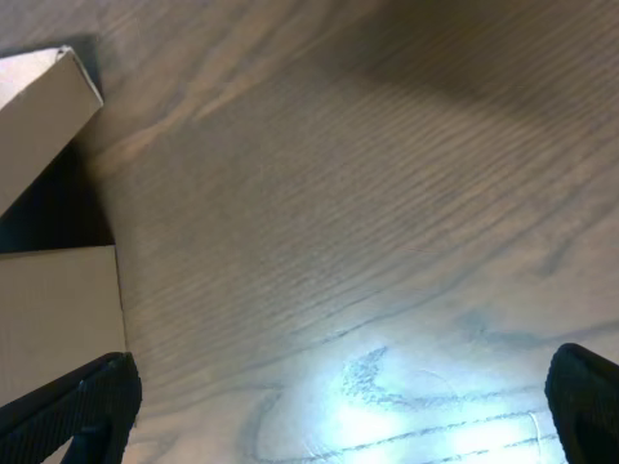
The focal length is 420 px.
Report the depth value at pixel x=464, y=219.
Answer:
About 23.0cm.
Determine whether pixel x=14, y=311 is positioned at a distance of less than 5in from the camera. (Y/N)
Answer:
N
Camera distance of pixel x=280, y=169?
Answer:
Maybe 26.0cm.
